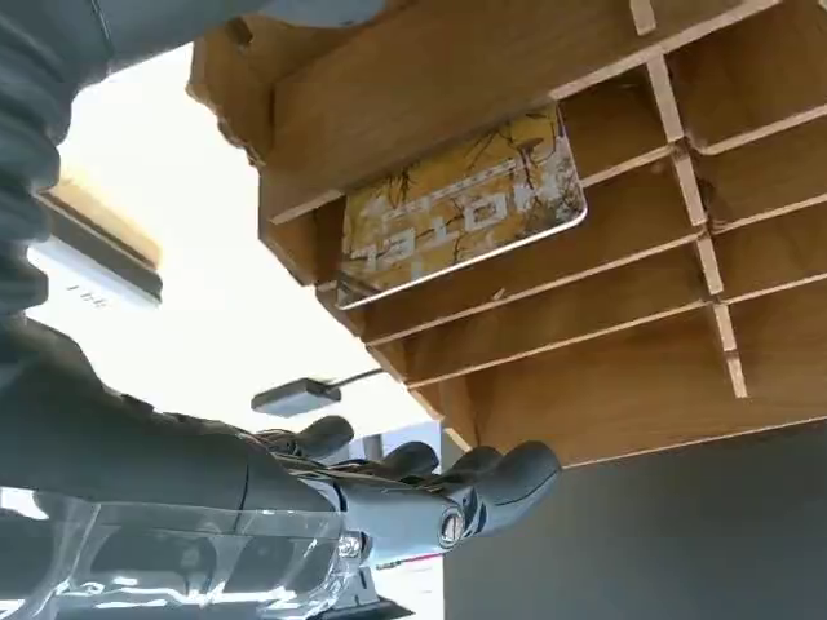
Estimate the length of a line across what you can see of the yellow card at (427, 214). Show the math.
True size: about 5.4 cm
Opposite edges: (340, 247), (574, 160)
Size in pixels = sqrt((574 - 340)^2 + (247 - 160)^2) = 250 px
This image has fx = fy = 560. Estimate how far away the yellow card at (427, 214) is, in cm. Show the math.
Distance from the camera = focal length * true size / size in pixels = 560 * 5.4 / 250 = 12.1 cm
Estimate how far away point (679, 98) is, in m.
0.13
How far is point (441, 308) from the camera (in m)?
0.17
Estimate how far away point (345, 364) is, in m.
0.48
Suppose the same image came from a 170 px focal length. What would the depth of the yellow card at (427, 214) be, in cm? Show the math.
Distance from the camera = focal length * true size / size in pixels = 170 * 5.4 / 250 = 3.7 cm
